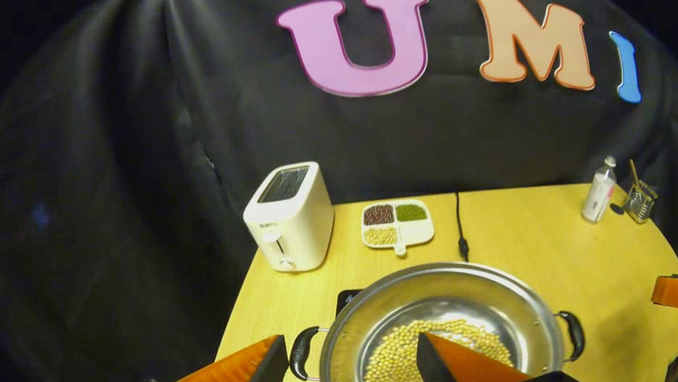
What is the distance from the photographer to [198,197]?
0.546 metres

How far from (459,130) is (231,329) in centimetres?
66.2

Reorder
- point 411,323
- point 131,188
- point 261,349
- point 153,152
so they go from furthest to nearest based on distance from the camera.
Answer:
1. point 153,152
2. point 131,188
3. point 411,323
4. point 261,349

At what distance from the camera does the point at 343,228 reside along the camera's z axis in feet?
1.921

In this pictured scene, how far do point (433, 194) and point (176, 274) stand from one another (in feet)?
2.081

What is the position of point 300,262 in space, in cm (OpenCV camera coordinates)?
(-7.3, 15.0, 46.3)

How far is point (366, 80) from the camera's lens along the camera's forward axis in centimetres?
48.0

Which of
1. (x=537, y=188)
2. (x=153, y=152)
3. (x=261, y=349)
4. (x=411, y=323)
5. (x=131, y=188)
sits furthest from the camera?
(x=537, y=188)

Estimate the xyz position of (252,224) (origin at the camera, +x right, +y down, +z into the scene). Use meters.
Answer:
(-0.146, 0.059, 0.412)

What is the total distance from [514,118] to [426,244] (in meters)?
0.398

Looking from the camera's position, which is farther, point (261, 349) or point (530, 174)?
point (530, 174)

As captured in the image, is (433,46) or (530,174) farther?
(530,174)

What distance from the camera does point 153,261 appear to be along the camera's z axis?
0.379m

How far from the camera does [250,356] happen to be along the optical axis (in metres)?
0.089

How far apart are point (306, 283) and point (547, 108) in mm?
718

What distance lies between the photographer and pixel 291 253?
447mm

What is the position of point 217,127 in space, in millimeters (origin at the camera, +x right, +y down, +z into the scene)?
(-292, -186, 563)

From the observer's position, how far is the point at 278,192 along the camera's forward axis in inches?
19.11

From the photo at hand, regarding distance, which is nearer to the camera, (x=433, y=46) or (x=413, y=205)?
(x=433, y=46)

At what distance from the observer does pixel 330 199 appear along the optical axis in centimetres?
66.2

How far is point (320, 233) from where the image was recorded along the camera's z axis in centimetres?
49.1

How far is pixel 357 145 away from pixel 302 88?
189mm

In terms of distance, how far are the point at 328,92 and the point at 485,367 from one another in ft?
1.785
